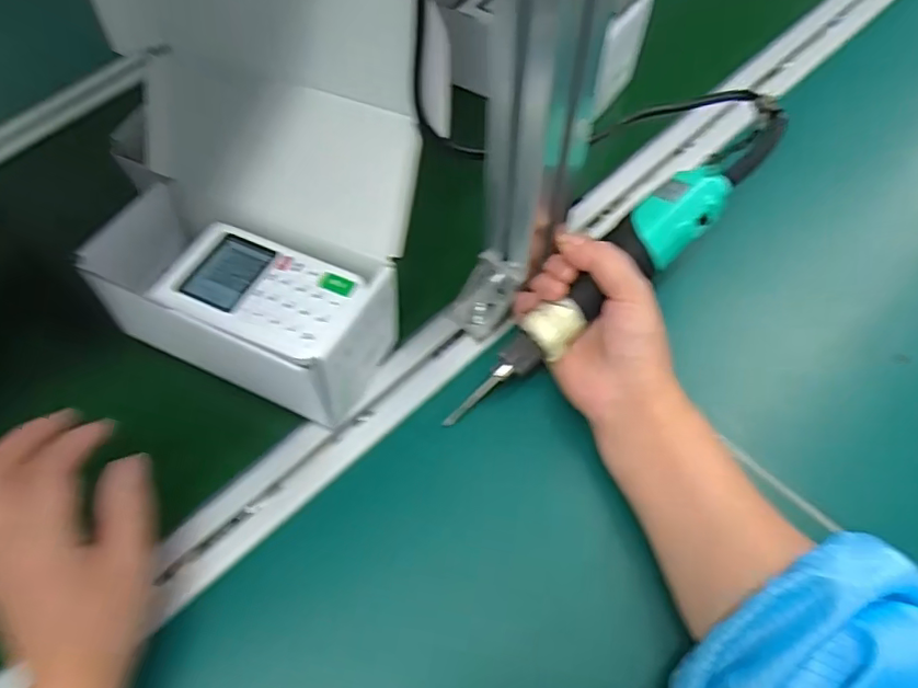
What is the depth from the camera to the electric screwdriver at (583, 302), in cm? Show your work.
Opposite edges: (720, 92), (450, 426)
True size across the view ≈ 27.0 cm
Apparent size = √((720 - 450)² + (426 - 92)²) = 429 px
Focal length ≈ 620 px
Distance = focal length × true size / apparent size = 620 × 27.0 / 429 = 39.0 cm
